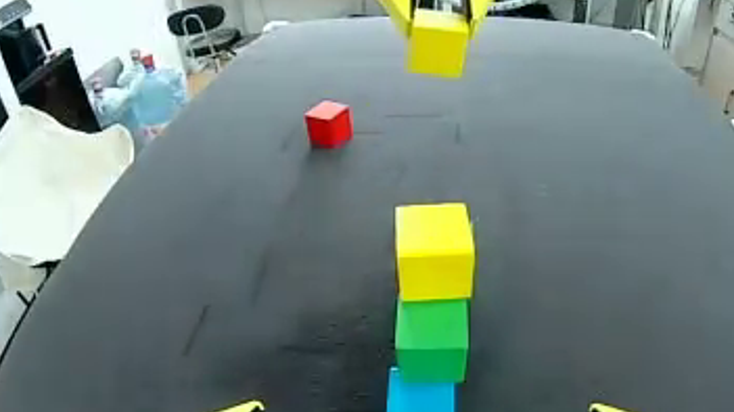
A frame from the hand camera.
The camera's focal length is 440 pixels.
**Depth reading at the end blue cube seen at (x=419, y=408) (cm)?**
Around 18.8 centimeters

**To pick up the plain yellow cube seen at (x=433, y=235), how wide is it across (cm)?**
Around 3.1 centimeters

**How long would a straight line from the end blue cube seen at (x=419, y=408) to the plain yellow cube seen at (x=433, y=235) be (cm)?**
Around 7.7 centimeters

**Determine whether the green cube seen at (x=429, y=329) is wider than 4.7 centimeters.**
No

